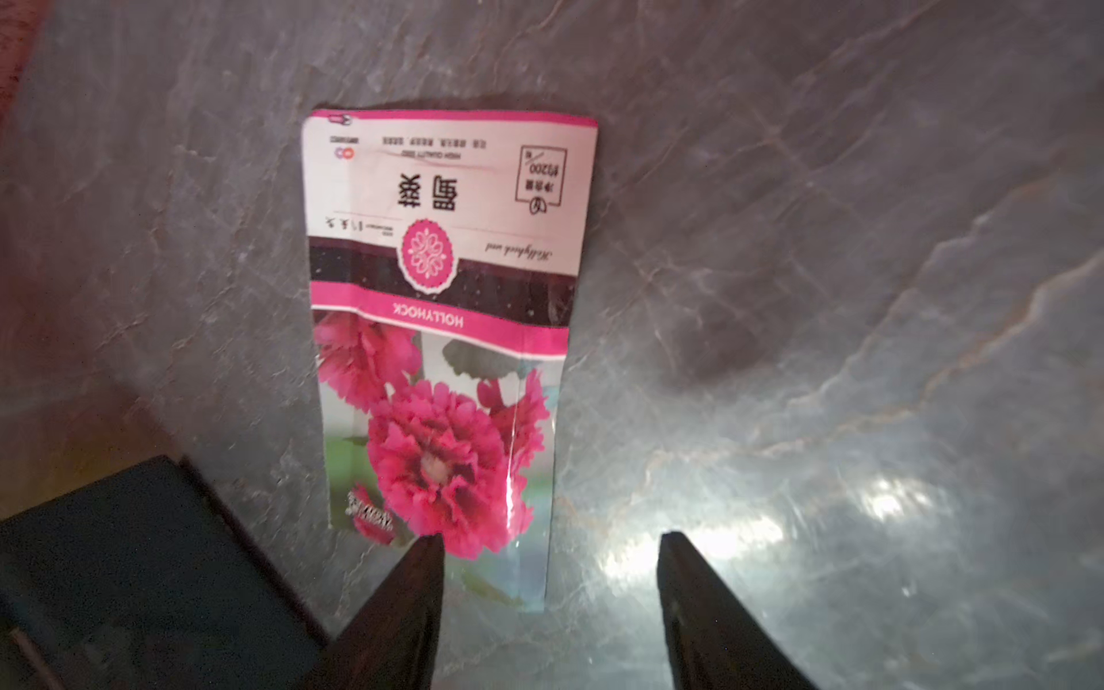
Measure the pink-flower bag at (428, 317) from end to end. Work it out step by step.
Physical size ≈ 17.2 cm
Edge pixels: (402, 546), (452, 111)
Size in pixels = √((452 - 402)² + (546 - 111)²) = 438 px
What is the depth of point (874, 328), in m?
0.102
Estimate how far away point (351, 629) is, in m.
0.066
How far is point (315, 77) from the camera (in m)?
0.143
